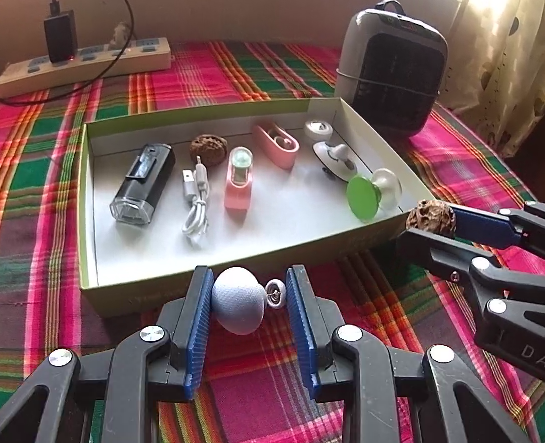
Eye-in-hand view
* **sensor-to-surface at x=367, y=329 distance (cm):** 17.7
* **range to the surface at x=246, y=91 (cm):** 34.4
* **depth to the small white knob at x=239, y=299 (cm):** 10.5
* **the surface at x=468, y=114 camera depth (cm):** 64.6
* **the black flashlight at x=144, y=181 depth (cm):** 18.9
